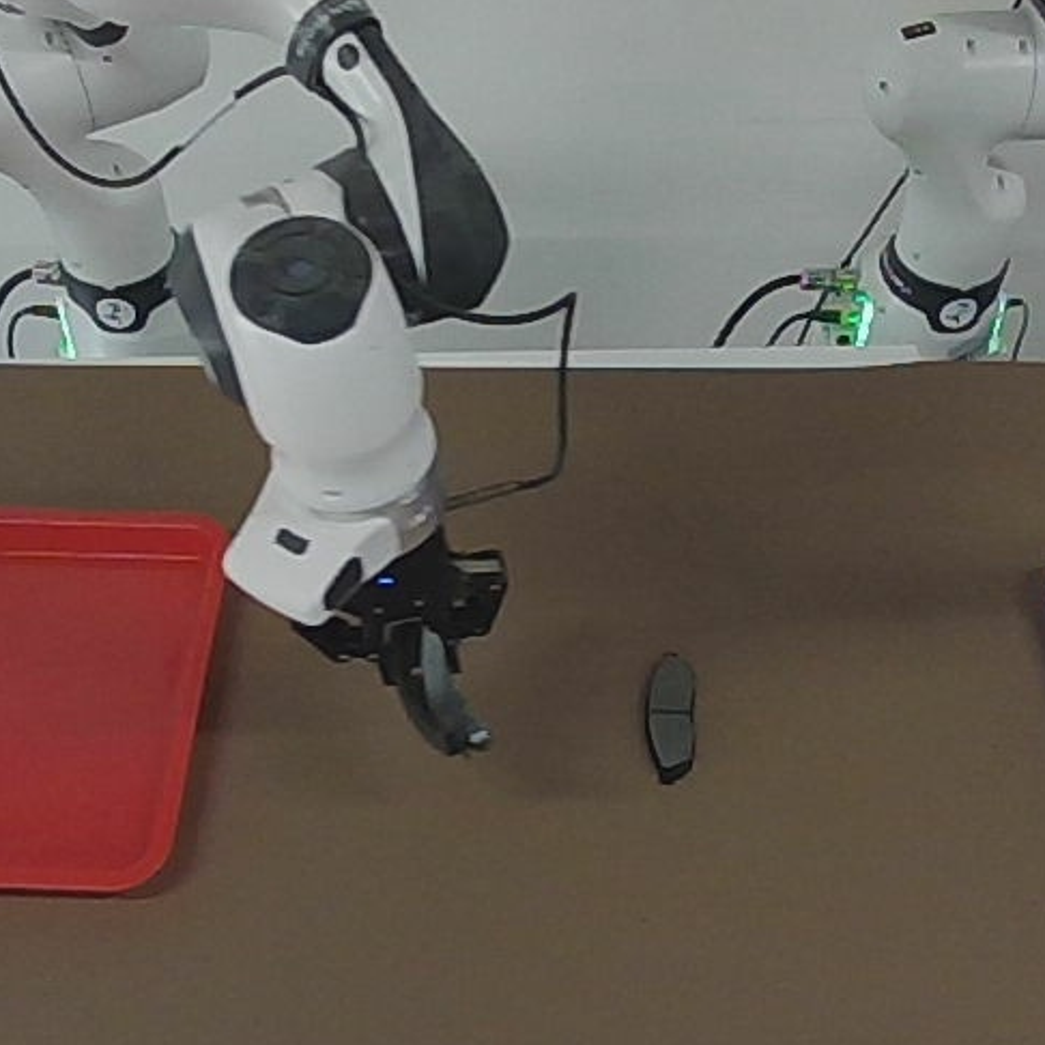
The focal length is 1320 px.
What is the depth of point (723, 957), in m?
0.912
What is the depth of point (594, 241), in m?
1.912
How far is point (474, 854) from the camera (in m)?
0.953
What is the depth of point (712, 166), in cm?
180.6
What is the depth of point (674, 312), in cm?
201.8
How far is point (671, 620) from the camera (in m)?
1.078
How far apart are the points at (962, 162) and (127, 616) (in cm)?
81.6
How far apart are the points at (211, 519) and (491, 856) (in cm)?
39.6
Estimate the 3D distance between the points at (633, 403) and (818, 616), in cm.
28.1
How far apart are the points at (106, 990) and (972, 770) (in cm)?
64.4
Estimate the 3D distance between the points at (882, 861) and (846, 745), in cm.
9.8
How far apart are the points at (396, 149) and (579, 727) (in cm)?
47.2
